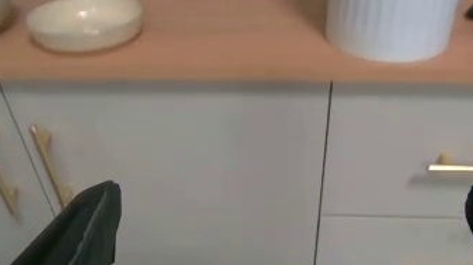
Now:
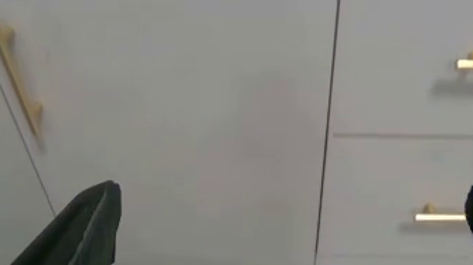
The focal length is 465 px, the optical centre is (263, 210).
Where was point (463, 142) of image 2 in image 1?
[438, 221]
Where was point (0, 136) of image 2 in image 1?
[35, 212]
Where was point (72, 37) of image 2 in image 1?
[102, 141]
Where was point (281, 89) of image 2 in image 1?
[279, 181]
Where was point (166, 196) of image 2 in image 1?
[178, 259]
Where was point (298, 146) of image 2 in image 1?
[294, 224]
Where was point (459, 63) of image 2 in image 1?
[430, 167]
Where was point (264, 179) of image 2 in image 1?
[264, 248]
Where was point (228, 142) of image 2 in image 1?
[233, 220]
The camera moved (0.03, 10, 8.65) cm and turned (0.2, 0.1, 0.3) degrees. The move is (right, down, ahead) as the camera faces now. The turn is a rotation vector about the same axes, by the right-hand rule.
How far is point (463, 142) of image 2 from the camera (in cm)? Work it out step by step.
Same point in image 1: (438, 221)
Lens distortion: small
Without the rotation = (438, 221) rotated by (-0.2, -0.1, -0.3) degrees = (437, 222)
Disparity in y = 222 − 142 = 80 px
Pixels from centre = 222 − 210 = 12 px
Depth = (focal length × move down − pixels from centre × move ahead) ÷ disparity = (465 × 10 − 12 × 8.65) ÷ 80 = (4650 − 103.8) ÷ 80 = 4546.2 ÷ 80 = 56.8 cm
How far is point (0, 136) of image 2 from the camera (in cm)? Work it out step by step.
Same point in image 1: (35, 212)
Lens distortion: small
Without the rotation = (35, 212) rotated by (-0.2, -0.1, -0.3) degrees = (34, 215)
Disparity in y = 215 − 136 = 79 px
Pixels from centre = 215 − 210 = 5 px
Depth = (focal length × move down − pixels from centre × move ahead) ÷ disparity = (465 × 10 − 5 × 8.65) ÷ 79 = (4650 − 43.25) ÷ 79 = 4606.75 ÷ 79 = 58.3 cm
